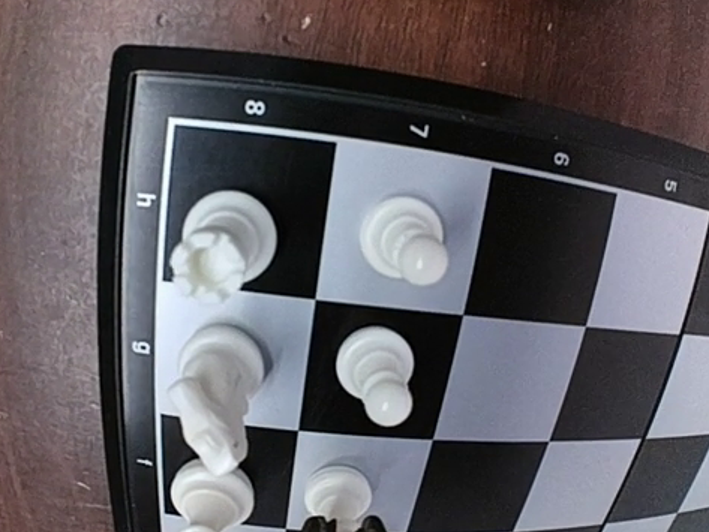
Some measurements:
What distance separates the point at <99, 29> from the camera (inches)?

About 3.8 inches.

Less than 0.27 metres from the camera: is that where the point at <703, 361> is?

Yes.

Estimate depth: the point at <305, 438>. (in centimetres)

About 11.0 centimetres.

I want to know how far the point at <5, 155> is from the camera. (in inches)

About 4.0 inches.

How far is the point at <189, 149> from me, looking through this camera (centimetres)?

About 9.2 centimetres.

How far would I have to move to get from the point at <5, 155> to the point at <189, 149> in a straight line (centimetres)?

About 5.5 centimetres.

